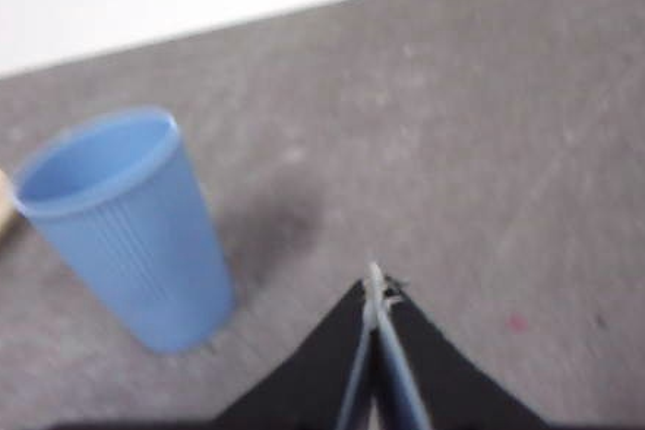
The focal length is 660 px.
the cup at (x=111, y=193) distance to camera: 0.28 metres
